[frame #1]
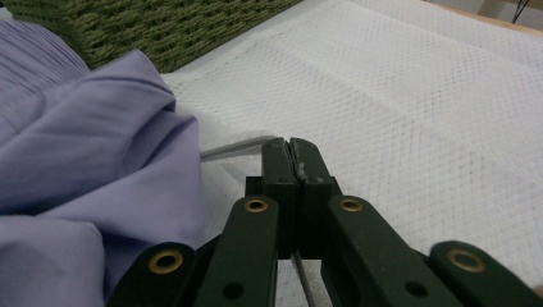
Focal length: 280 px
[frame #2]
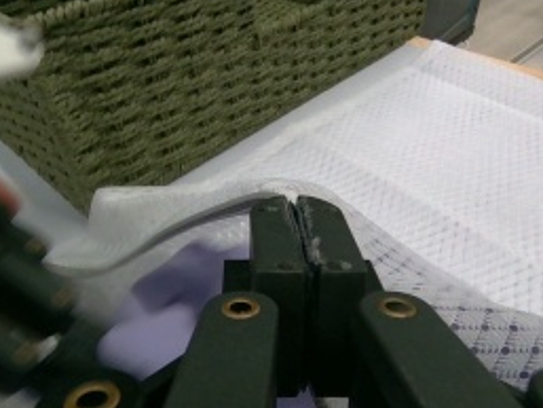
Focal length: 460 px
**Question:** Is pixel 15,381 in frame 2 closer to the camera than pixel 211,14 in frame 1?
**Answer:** Yep.

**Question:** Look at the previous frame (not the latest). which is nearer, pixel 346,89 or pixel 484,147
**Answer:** Pixel 484,147.

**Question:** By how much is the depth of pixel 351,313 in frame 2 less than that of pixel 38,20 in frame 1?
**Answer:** 19.0 cm.

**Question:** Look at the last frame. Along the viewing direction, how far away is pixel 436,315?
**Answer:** 7.0 cm.

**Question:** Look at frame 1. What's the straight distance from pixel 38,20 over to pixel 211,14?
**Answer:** 17.0 cm.

